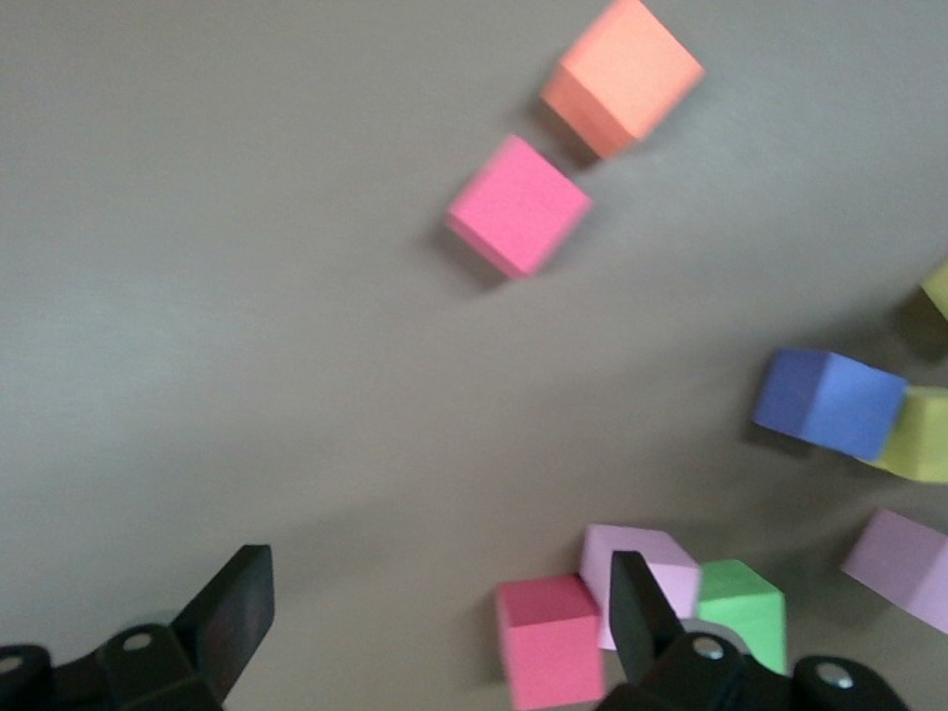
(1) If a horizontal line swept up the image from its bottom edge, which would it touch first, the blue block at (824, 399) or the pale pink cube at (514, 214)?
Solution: the blue block
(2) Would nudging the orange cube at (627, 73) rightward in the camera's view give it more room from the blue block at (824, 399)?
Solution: no
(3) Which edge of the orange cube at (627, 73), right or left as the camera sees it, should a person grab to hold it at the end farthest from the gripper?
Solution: right
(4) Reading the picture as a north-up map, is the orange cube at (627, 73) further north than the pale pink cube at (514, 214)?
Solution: yes
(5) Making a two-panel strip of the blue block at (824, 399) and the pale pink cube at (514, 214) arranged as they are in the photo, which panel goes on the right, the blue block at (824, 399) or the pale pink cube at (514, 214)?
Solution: the blue block
